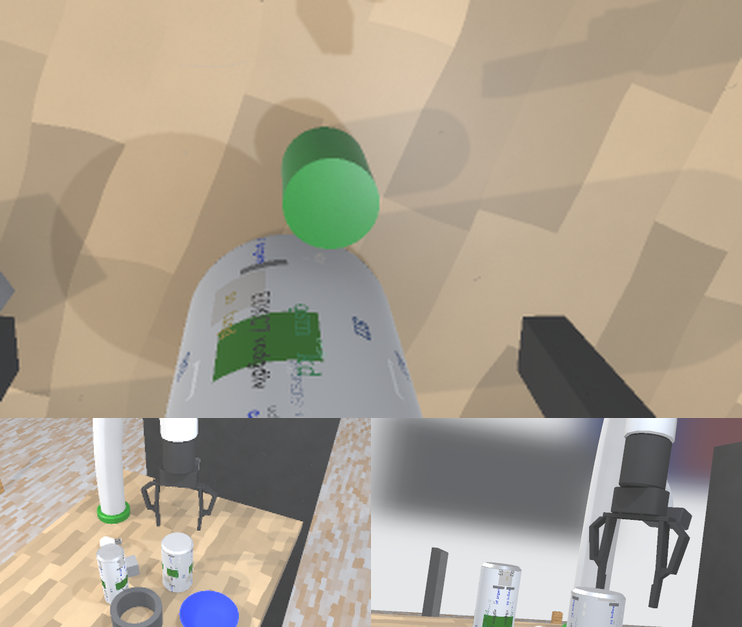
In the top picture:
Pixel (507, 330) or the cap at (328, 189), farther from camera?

Pixel (507, 330)

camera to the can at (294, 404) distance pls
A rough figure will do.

Approximately 15 cm

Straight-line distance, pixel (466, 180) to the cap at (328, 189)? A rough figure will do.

Approximately 6 cm

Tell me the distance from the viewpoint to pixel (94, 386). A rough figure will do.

Approximately 25 cm

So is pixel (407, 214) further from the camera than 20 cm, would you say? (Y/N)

Y

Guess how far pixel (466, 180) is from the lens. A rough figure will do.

Approximately 23 cm

